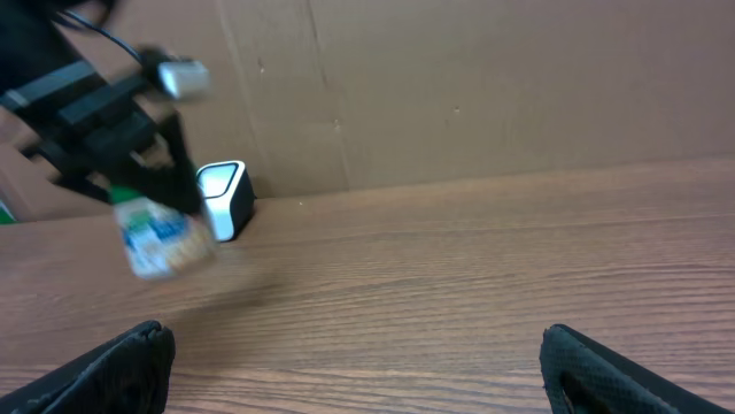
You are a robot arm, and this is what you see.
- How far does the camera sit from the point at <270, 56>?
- 58.3 centimetres
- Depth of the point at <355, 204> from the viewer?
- 60.5 centimetres
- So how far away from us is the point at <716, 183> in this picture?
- 47.0 centimetres
